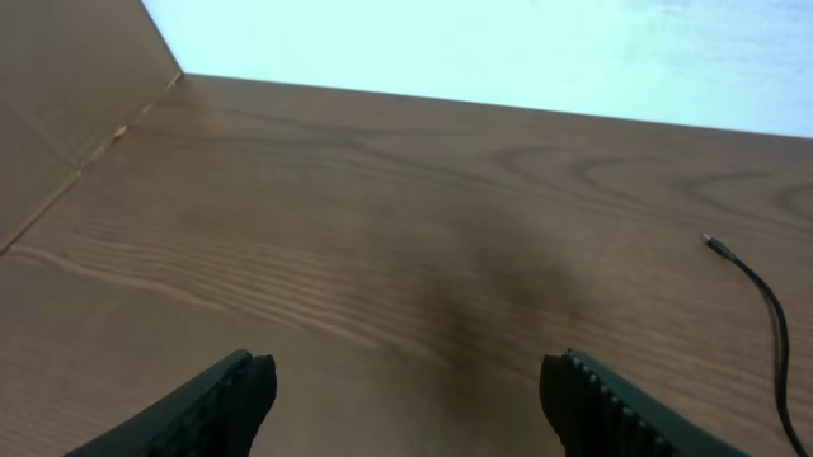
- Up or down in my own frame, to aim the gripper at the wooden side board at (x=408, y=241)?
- down
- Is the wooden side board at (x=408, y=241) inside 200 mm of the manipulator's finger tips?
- no
